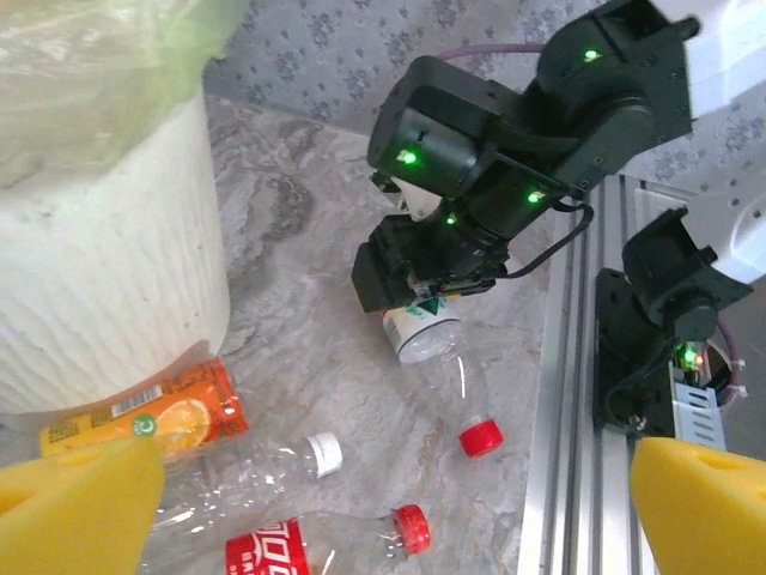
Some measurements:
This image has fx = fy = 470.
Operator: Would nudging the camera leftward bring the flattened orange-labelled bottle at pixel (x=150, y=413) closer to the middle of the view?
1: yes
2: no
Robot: 1
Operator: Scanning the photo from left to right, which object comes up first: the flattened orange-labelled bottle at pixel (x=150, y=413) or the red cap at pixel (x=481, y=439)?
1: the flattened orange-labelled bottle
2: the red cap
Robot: 1
